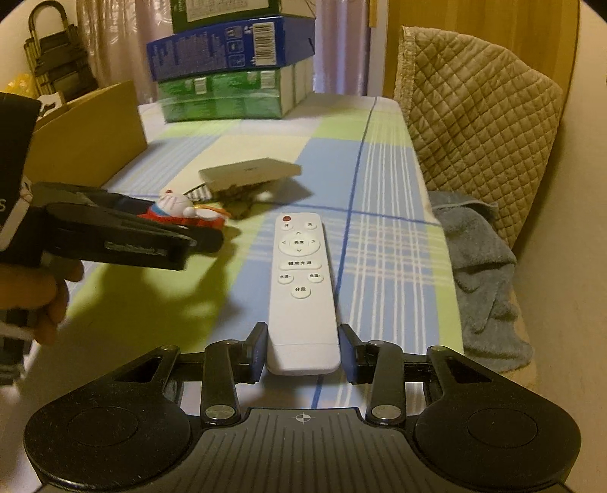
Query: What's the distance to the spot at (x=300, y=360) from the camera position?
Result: 5.0in.
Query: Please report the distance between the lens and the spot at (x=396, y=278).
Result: 8.1in.
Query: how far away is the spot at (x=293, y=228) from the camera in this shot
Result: 8.7in.
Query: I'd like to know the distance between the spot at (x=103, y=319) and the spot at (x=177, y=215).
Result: 4.1in.
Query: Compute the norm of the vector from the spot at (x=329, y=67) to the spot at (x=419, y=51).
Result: 38.1in.
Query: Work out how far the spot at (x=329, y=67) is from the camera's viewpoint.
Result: 46.7in.
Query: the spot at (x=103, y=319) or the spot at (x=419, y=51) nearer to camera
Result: The spot at (x=103, y=319).
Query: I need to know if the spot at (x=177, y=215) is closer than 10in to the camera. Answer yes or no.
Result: Yes.
